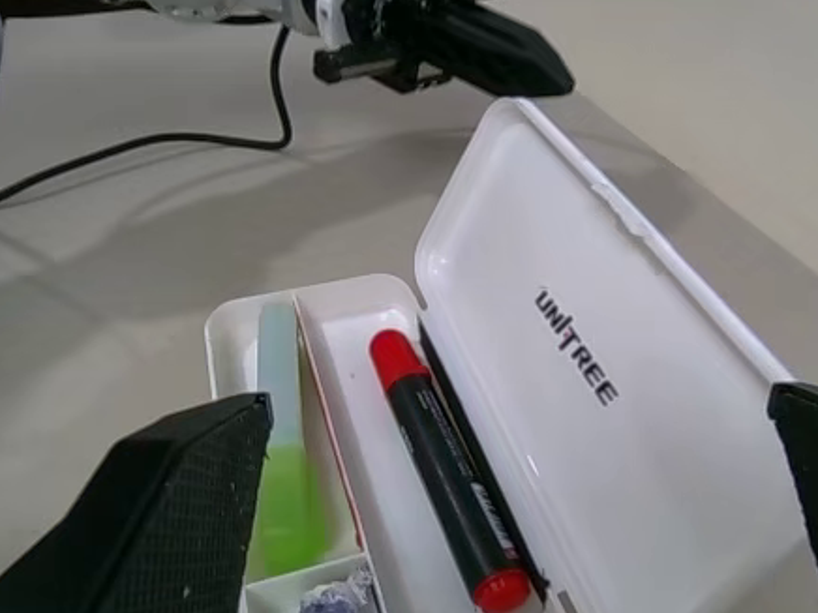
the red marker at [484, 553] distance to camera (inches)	9
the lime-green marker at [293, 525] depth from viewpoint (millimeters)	228
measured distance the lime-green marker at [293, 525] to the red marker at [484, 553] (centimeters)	6
